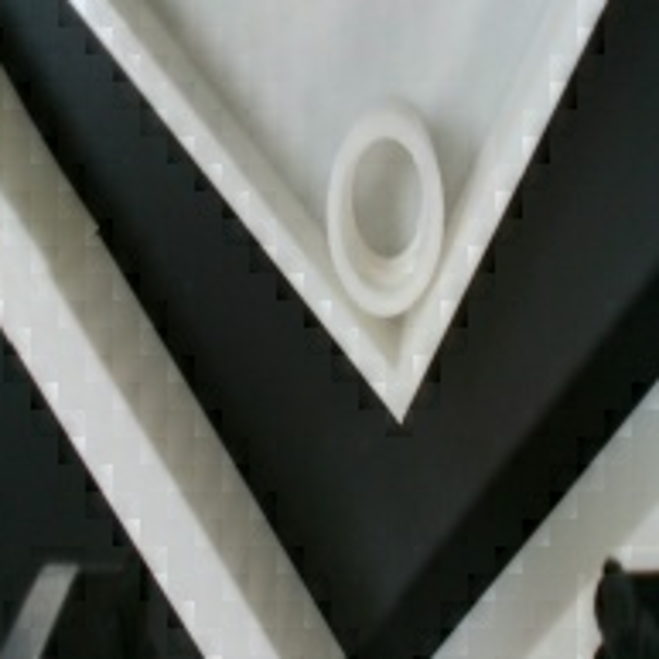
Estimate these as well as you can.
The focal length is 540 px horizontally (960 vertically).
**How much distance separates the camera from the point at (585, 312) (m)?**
The point at (585, 312) sits about 0.175 m away.

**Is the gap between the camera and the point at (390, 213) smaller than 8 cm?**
nope

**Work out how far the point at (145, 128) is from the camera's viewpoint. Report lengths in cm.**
18.3 cm from the camera.

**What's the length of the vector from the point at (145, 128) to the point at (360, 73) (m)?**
Around 0.074 m.

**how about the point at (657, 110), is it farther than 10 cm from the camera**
yep

